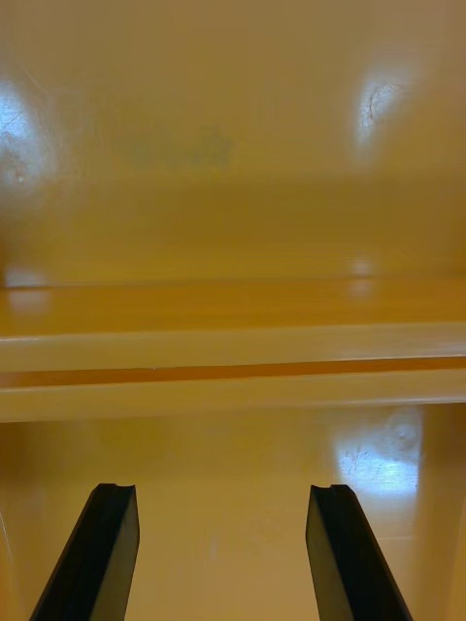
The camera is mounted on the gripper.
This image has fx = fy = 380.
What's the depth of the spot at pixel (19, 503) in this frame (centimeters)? 24.2
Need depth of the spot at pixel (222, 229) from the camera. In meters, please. 0.197
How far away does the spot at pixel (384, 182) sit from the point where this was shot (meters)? 0.192
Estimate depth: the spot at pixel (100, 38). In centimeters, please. 17.1
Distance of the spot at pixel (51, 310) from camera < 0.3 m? yes
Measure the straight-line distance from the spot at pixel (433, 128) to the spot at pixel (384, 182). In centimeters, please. 3.3
